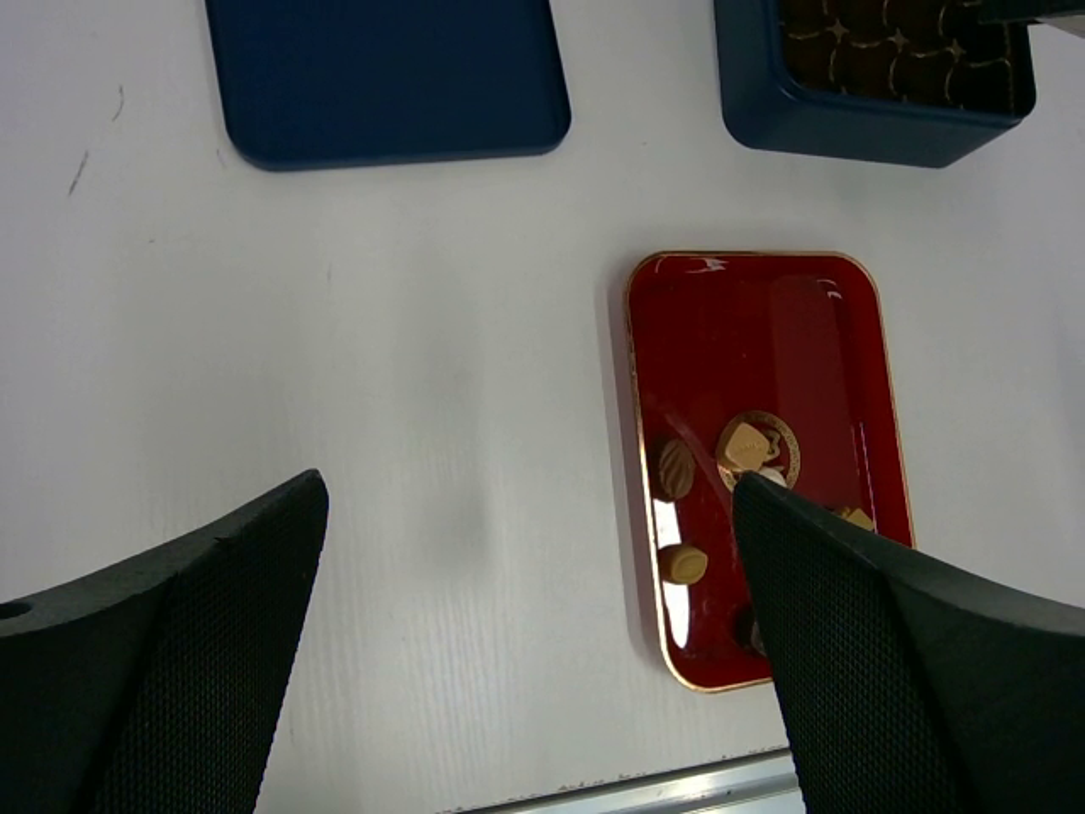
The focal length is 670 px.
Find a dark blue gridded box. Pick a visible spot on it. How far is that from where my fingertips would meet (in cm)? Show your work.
Where the fingertips would meet: pixel (529, 492), depth ≈ 14.9 cm
Dark blue gridded box: pixel (785, 105), depth ≈ 37.3 cm
Forward = object depth - fingertip depth = 37.3 - 14.9 = 22.4 cm
Right of the fingertips ≈ 14.0 cm
Down from the fingertips ≈ -19.0 cm
Total distance = √(forward² + right² + down²) = √(22.4² + 14.0² + (-19.0)²) = 32.5 cm
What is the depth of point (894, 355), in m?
0.424
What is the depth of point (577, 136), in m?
0.386
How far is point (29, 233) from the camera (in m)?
0.308
